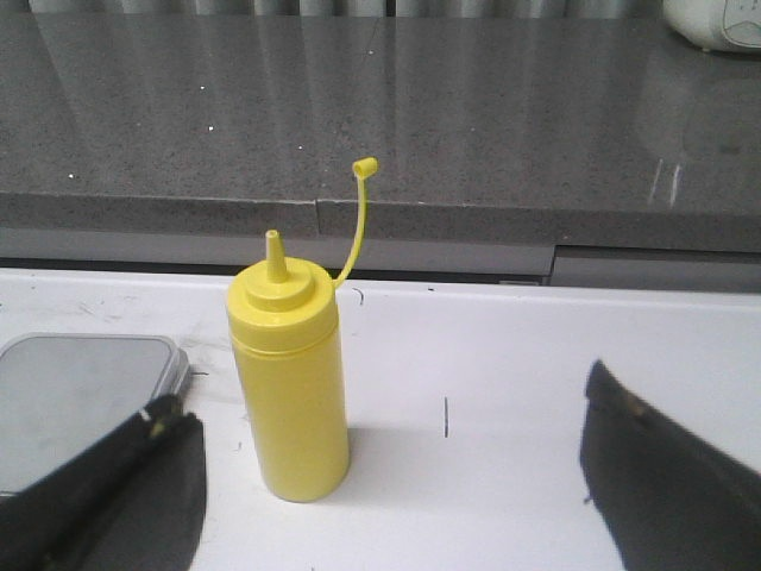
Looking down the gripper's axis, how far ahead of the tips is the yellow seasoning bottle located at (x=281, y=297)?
181 mm
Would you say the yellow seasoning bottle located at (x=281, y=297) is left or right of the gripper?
left
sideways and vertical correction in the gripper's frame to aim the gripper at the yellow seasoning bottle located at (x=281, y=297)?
left by 54 mm and down by 48 mm
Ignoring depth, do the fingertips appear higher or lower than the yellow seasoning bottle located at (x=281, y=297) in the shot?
lower
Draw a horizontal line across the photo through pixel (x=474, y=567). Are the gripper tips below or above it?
above
